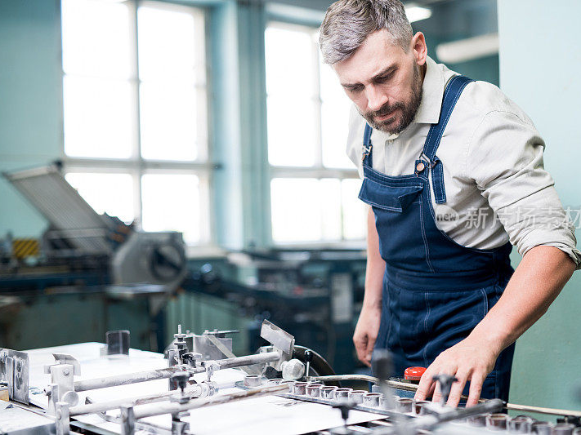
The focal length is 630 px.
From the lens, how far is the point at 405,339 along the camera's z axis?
1.40 metres

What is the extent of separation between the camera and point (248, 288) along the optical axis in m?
4.50

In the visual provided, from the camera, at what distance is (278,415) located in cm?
92

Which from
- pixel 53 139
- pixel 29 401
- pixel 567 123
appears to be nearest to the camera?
pixel 29 401

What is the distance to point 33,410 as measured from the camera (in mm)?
989

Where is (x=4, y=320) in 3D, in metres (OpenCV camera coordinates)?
(-1.60, 0.58, 3.55)

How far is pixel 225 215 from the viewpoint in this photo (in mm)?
6417

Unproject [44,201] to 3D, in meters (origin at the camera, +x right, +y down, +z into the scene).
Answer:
(-1.64, -0.10, 4.23)

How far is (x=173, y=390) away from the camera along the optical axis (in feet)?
3.37

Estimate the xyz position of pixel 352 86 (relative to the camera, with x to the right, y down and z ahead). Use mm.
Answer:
(127, -268, 1294)

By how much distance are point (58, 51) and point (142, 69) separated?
0.80 metres

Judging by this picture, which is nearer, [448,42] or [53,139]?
[448,42]

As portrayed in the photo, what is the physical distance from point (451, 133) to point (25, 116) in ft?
15.5

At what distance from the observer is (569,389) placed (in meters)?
1.58

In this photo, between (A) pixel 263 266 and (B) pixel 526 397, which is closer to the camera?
(B) pixel 526 397

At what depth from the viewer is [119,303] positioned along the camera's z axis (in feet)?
13.3

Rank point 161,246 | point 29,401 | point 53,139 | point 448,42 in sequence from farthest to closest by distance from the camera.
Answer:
point 53,139
point 161,246
point 448,42
point 29,401

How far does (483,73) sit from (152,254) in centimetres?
236

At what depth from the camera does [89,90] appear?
5.62 metres

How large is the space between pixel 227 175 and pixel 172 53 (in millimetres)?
1303

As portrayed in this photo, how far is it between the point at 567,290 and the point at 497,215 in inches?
18.6

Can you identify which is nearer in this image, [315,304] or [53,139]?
[315,304]

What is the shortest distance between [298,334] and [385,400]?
3.71 m
